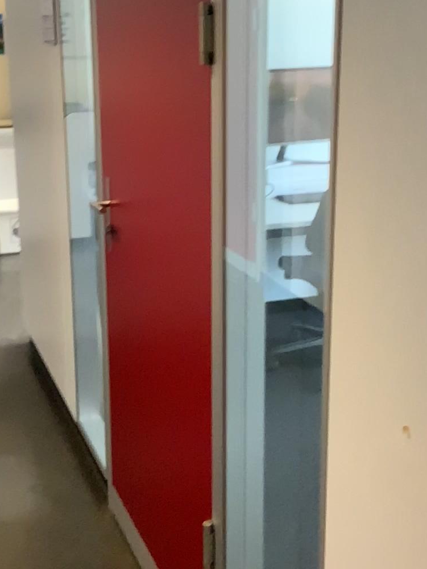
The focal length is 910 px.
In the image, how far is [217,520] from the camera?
2055 millimetres

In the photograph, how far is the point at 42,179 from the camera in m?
3.50

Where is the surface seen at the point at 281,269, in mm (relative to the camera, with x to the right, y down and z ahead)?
(148, -34, 1995)

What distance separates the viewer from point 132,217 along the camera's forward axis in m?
2.50

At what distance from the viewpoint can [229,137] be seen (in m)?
1.80

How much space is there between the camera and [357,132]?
1293mm

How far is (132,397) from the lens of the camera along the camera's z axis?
2.73 m

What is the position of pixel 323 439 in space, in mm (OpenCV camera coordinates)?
(179, 252, 1490)

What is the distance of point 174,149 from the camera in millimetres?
2102

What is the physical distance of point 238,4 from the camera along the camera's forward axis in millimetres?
1709

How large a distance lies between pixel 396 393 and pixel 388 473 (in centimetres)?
13

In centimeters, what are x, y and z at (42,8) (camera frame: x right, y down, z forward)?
(-61, -98, 320)

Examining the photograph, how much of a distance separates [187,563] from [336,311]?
1.19 m

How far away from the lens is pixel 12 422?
11.9ft
